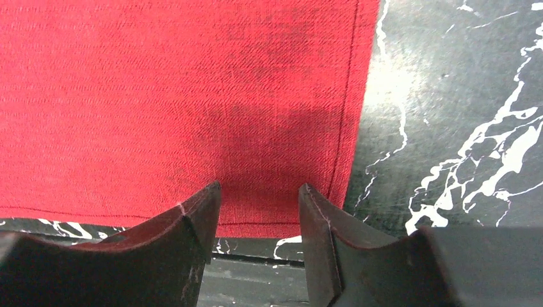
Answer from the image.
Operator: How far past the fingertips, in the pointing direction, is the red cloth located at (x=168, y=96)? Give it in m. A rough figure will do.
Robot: Still 0.03 m.
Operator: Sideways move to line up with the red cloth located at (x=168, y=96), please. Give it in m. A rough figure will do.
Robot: Around 0.04 m to the left.
